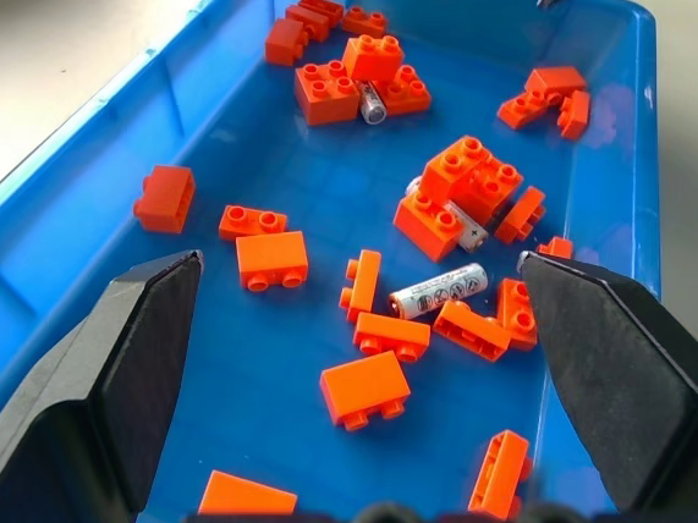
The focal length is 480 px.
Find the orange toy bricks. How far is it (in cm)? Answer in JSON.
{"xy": [269, 258], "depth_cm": 20.9}
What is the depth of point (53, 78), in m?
0.284
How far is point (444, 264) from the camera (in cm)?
22.9
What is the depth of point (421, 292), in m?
0.204
